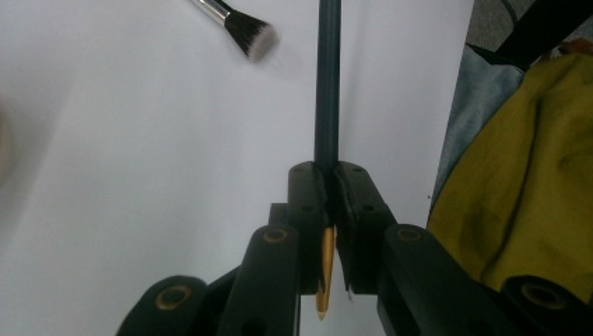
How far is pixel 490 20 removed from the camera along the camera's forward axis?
39.79 inches

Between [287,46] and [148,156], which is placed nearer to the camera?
[148,156]

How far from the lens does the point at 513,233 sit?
0.766 ft

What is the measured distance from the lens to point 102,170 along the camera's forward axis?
185mm

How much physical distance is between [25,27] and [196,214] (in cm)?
16.4

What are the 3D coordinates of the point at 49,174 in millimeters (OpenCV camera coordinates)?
(-150, 4, 182)

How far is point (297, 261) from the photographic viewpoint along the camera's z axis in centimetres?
6.1

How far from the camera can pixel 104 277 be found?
0.577 feet

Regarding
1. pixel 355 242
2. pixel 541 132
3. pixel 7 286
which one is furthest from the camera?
pixel 541 132

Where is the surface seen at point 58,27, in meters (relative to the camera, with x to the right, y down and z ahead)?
(-0.156, -0.092, 0.196)

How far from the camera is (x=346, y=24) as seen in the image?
0.217 metres

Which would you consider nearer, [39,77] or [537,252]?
[39,77]

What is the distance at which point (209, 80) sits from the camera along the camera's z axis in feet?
0.659

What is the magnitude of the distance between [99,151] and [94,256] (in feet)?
0.207

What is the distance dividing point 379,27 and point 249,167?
0.454 feet

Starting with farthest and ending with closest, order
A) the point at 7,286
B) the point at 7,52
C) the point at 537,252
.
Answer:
the point at 537,252
the point at 7,52
the point at 7,286

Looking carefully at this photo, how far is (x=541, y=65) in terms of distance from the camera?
32.8 cm

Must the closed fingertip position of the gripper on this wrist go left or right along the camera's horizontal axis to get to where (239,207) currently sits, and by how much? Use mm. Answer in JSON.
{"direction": "left", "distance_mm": 46}

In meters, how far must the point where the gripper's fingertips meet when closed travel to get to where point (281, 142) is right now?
0.091

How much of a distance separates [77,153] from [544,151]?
0.344 metres

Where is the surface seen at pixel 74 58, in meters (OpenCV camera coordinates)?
(-0.144, -0.071, 0.194)

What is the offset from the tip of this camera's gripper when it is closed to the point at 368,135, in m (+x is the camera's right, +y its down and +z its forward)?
(0.039, -0.030, 0.092)

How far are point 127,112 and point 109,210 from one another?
0.204 ft

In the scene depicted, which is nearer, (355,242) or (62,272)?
(355,242)

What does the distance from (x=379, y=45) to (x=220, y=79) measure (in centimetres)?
11.5

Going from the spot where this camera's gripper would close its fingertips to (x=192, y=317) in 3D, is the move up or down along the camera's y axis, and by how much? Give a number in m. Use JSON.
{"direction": "down", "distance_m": 0.018}

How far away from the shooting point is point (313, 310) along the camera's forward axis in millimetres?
184
